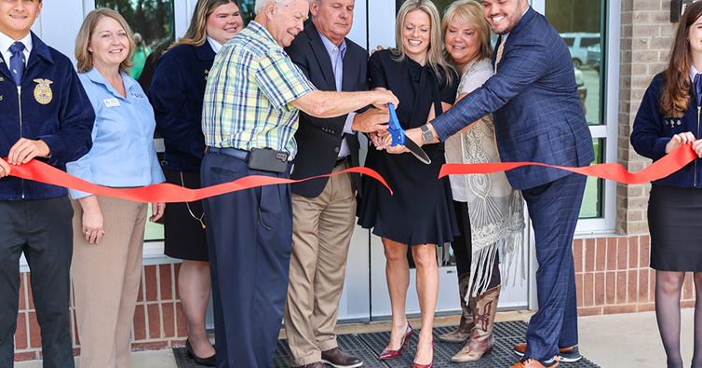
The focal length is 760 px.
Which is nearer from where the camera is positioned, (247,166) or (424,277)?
(247,166)

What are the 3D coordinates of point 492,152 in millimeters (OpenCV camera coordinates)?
(763, -171, 4141)

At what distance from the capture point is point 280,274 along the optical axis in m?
3.53

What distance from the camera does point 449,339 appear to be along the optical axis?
455cm

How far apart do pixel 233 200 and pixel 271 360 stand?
31.3 inches

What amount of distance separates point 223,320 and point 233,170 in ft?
2.57

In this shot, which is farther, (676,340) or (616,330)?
(616,330)

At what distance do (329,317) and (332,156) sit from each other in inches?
35.2

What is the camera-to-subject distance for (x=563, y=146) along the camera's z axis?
153 inches

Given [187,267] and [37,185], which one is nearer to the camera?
[37,185]

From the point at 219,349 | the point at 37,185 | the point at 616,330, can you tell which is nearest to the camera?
the point at 37,185

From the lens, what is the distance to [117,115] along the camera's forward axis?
11.8 feet

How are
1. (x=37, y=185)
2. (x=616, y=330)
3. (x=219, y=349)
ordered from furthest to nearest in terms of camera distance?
(x=616, y=330)
(x=219, y=349)
(x=37, y=185)

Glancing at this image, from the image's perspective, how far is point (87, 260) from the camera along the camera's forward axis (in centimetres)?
366

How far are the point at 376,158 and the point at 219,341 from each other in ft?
4.09

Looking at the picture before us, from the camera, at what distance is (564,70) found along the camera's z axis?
3.89m

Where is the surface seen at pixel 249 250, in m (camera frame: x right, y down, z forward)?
(-0.45, 0.30, 3.43)

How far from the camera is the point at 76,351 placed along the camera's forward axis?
440 centimetres

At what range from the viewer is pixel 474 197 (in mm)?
4096

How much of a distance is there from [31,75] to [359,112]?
1639 mm

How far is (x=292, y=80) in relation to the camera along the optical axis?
328 centimetres

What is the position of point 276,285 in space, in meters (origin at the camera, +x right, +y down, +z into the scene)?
(-0.34, 0.47, 3.52)

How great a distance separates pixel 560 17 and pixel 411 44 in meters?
1.56
